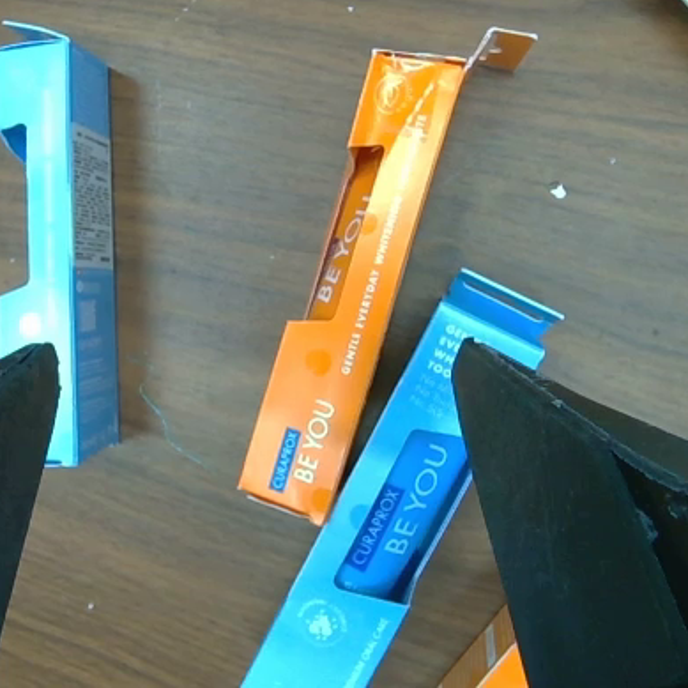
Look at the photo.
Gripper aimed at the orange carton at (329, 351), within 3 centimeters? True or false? false
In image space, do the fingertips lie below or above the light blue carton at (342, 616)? above
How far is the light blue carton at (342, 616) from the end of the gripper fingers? about 13.2 centimeters
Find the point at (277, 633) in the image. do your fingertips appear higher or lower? higher
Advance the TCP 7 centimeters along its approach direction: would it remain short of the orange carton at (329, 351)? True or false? false
